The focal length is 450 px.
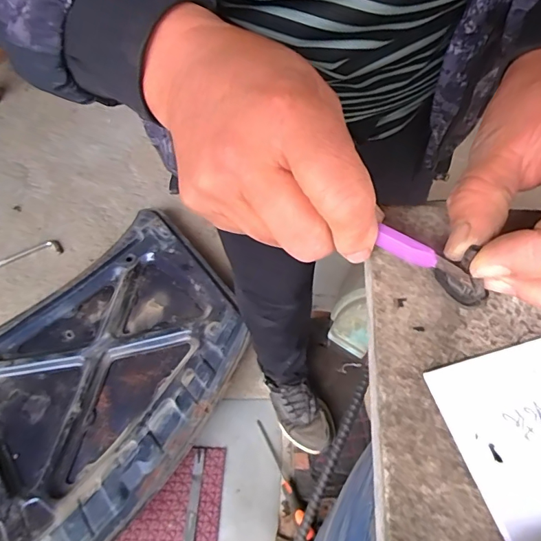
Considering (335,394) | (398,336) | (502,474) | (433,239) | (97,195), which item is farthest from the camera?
(97,195)

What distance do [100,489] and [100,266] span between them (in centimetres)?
65.5

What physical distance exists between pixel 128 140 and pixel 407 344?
73.83 inches

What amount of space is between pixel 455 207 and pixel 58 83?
0.238 m

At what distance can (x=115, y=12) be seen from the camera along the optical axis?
0.231 meters

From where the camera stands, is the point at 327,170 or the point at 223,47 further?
the point at 223,47

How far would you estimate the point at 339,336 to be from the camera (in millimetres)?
1076

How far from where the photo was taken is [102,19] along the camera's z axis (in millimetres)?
234

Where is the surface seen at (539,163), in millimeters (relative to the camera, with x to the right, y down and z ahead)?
(119, -47, 192)

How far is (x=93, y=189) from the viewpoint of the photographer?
1745 millimetres

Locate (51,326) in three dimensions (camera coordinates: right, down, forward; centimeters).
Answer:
(-61.1, 15.3, 128.4)

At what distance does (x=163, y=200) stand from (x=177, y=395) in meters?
0.861

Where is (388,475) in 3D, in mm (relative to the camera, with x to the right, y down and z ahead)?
(41, 71, 163)

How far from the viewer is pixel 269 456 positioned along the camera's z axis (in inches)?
42.58

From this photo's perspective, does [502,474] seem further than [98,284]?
No

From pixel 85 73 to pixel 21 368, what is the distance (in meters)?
1.147

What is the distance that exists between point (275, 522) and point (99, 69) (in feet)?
3.262

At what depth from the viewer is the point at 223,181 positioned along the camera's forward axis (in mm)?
190

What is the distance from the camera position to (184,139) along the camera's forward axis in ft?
0.686

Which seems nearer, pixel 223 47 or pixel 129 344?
pixel 223 47

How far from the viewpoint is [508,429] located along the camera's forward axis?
0.168 meters

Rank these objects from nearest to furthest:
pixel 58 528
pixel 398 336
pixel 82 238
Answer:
pixel 398 336, pixel 58 528, pixel 82 238

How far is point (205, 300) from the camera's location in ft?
4.151
